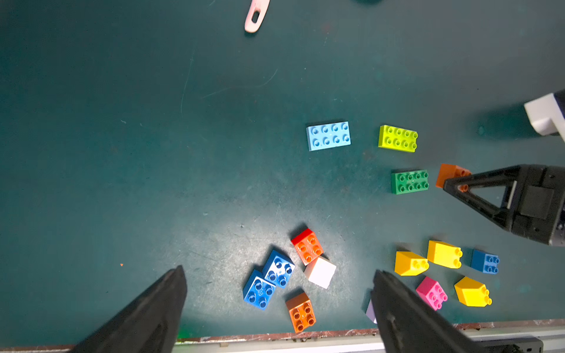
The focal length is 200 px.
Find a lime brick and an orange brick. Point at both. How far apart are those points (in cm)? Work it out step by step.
Lime brick: at (397, 138), depth ≈ 30.7 cm
Orange brick: at (299, 305), depth ≈ 26.6 cm
Difference in the image plane ≈ 26.8 cm
Depth difference = 30.7 - 26.6 = 4.1 cm
Straight-line distance = sqrt(difference in the image plane^2 + depth difference^2) = sqrt(26.8^2 + 4.1^2) = 27.1 cm
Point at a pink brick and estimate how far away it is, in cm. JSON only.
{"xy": [430, 291], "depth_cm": 31.7}
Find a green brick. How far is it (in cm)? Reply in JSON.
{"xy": [410, 181], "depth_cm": 31.1}
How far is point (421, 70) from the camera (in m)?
0.326
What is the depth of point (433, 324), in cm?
6.1
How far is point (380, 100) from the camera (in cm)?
30.8
